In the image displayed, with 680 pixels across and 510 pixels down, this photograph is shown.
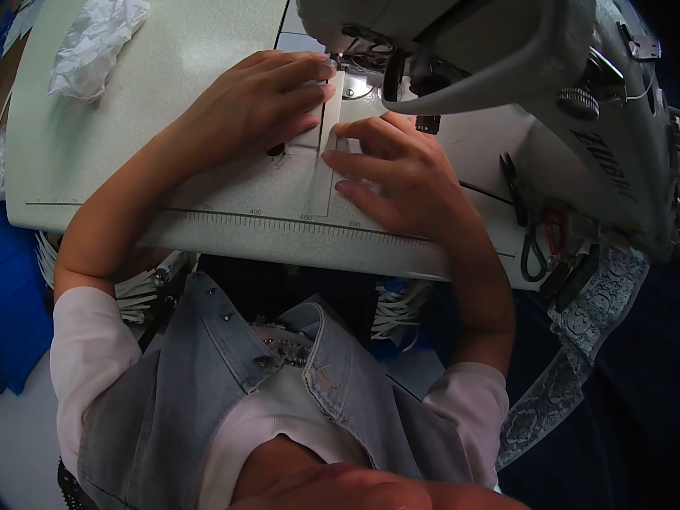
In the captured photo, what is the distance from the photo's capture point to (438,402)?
0.776 feet

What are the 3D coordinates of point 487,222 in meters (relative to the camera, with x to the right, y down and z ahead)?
(0.186, -0.040, 0.290)

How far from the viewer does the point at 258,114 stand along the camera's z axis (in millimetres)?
153

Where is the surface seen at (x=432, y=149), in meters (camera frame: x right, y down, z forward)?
(0.079, -0.087, 0.196)

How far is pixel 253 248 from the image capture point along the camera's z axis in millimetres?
262

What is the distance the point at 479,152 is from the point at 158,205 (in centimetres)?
35.2

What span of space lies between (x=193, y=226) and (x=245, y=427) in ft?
0.675

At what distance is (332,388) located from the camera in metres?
0.174

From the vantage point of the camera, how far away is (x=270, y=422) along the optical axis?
8.00 inches

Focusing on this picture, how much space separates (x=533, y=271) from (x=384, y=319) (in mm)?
605

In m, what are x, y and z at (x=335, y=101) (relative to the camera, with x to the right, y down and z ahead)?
(-0.001, -0.141, 0.212)

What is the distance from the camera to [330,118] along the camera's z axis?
218mm

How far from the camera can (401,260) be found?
0.951 feet

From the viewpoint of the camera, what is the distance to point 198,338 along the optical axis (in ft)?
0.847

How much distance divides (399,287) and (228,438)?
0.696 m

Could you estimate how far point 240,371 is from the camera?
0.700 feet
